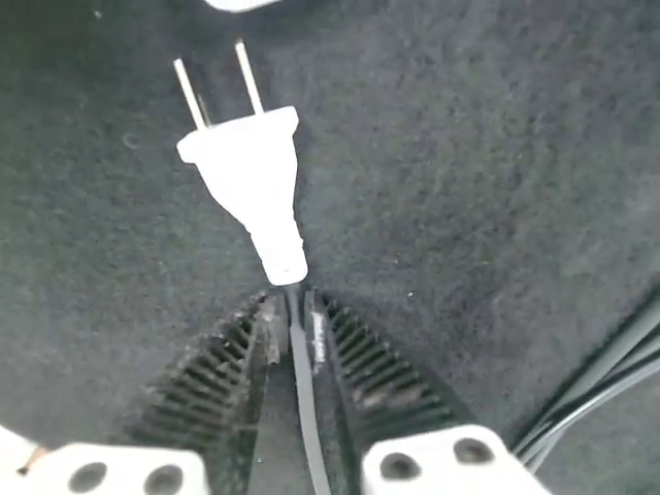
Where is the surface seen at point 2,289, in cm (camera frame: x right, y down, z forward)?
(-8.5, 1.0, 11.7)

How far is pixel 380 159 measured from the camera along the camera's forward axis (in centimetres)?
10.6

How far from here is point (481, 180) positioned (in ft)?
0.358

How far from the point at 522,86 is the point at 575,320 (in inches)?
2.60

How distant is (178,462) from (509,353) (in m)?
0.094

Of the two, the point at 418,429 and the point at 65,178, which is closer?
the point at 418,429

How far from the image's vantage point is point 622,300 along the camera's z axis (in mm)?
125

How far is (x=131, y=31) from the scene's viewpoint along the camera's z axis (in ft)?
0.304

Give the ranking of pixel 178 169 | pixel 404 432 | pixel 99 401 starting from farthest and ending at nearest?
pixel 99 401 → pixel 178 169 → pixel 404 432

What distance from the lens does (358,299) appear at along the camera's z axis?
0.122m

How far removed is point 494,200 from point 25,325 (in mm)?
124

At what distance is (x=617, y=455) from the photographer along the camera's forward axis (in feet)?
0.501

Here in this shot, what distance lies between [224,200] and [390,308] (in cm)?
5.1

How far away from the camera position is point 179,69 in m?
0.096

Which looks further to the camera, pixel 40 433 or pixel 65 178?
pixel 40 433

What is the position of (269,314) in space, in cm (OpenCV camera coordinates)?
(-1.7, 1.6, 11.4)

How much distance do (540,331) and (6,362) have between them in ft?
0.482

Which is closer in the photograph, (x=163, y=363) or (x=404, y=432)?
(x=404, y=432)

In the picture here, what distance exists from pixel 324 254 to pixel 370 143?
1.17 inches

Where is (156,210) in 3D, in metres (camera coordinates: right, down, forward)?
(-0.043, -0.009, 0.110)

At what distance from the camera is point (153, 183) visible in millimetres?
107

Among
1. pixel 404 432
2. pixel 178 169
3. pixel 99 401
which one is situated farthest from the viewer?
pixel 99 401

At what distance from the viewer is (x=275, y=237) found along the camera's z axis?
0.110 m
